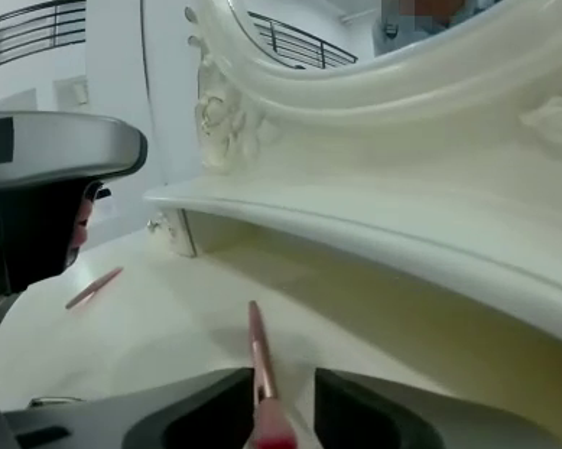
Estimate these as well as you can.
From where the picture was taken, point (x=159, y=329) is about 155 mm away.
Comparing point (x=241, y=312) and point (x=233, y=140), the smaller distance from the camera belongs to point (x=241, y=312).
How much farther point (x=146, y=113) is than point (x=262, y=162) from the camera: 546 mm.
In the real scene, point (x=241, y=312) and point (x=233, y=140) are separated by 243 mm, point to point.
